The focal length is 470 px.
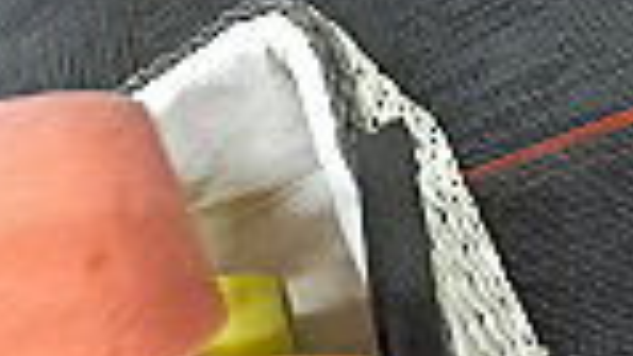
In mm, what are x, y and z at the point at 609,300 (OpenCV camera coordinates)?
(161, 67, 253)

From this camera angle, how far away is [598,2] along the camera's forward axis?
27.9 cm

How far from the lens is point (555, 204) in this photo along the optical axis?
27.3 centimetres

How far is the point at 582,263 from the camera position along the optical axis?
0.262m

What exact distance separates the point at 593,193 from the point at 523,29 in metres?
0.114

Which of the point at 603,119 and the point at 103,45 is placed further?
the point at 103,45

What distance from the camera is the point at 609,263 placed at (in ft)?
0.838

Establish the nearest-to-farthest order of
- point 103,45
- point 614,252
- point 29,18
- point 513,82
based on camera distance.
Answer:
point 614,252 < point 513,82 < point 103,45 < point 29,18

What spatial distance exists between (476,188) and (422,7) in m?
0.138

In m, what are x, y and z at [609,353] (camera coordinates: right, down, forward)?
(0.158, 0.095, 0.249)

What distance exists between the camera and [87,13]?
53.9cm

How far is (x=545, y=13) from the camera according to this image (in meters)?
0.293

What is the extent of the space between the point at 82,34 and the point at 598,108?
1.732 feet

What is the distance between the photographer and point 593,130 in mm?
269

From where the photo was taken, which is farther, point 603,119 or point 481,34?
point 481,34

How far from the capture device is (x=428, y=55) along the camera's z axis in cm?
32.7

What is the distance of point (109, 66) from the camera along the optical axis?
0.503 meters

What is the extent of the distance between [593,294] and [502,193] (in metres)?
0.074

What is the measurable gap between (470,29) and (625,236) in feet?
0.529

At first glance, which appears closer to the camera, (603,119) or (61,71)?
(603,119)

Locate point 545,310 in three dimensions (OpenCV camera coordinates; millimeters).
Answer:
(133, 77, 267)

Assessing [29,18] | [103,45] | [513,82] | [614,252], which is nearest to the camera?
[614,252]

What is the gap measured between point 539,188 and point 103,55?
1.507 ft
